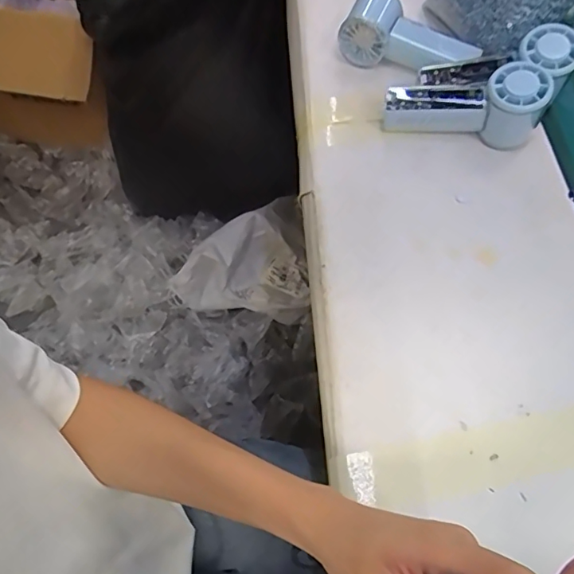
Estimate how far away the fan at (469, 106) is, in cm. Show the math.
Edge pixels: (390, 87), (544, 113)
True span ≈ 15.5 cm
Span in pixels = sqrt((544 - 390)^2 + (113 - 87)^2) = 156 px
Focal length ≈ 500 px
Depth = focal length * true span / span in pixels = 500 * 15.5 / 156 = 49.7 cm
